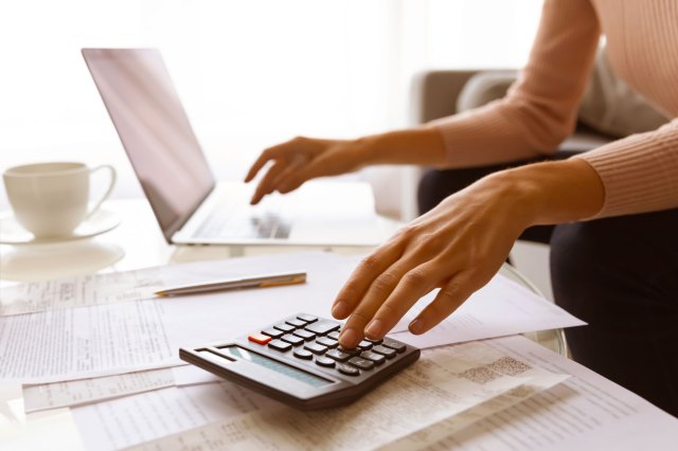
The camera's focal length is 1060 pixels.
### What's your best estimate of how long the pen at <236, 284> is (mm)?
134

### Would you mind estimating how wide the pen at <236, 284> is (mm)?
9

### Figure out the length of the calculator. Answer in mm.
164

